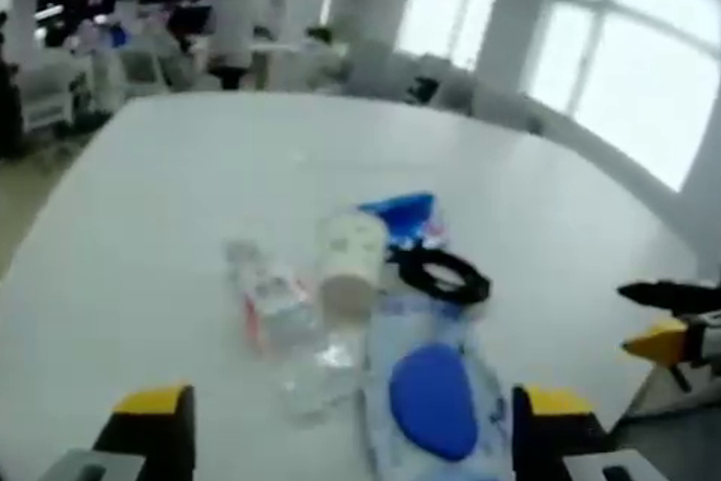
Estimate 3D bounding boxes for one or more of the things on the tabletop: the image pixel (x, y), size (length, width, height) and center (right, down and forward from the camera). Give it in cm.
clear plastic bottle: [316, 366], [17.0, 7.4, 5.4], [-6.8, 5.5, 25.3] cm

